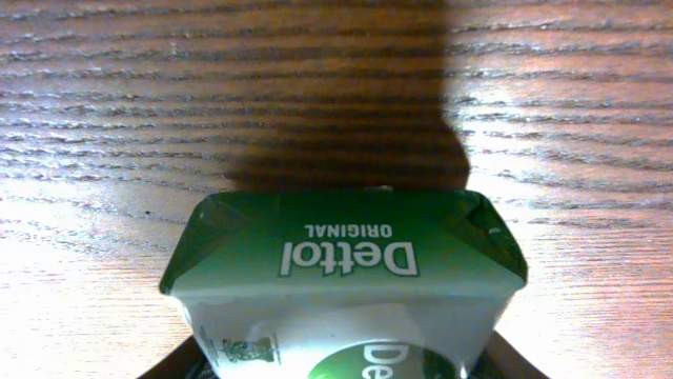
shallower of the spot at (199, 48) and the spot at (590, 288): The spot at (199, 48).
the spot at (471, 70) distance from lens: 5.6 cm.
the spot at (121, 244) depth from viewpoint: 8.2 cm.
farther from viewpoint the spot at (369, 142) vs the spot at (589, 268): The spot at (589, 268).
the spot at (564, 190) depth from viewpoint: 7.3 cm.
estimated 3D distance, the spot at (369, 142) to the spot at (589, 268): 7.3 cm.
